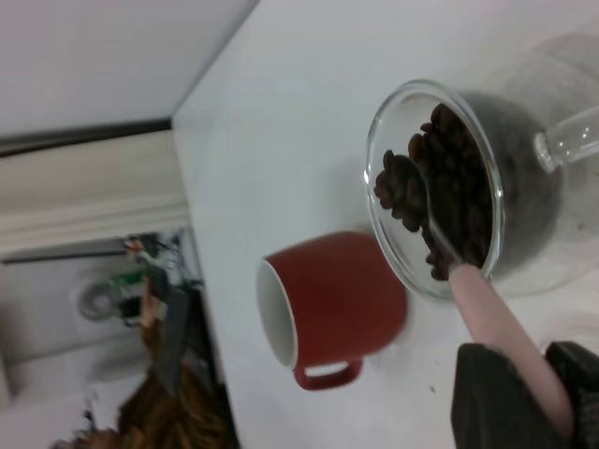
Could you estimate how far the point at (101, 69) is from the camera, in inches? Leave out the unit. 27.0
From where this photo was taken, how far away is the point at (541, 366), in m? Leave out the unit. 0.117
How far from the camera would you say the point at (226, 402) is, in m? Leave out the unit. 1.836
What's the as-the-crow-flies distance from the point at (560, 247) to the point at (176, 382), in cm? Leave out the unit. 128.7
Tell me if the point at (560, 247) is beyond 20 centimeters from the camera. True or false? true
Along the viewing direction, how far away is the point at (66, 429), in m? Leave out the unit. 3.009
